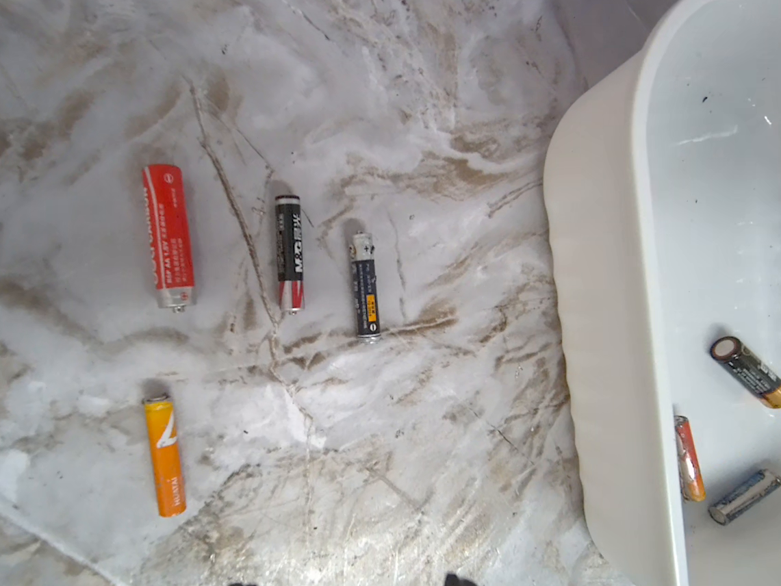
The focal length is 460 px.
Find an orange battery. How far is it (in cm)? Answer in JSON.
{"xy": [159, 408], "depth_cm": 17.4}
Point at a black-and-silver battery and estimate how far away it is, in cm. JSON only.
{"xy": [359, 246], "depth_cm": 18.9}
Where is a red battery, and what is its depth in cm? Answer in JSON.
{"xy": [163, 183], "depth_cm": 16.4}
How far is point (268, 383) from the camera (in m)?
0.191
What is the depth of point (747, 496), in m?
0.252
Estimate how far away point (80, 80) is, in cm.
16.5
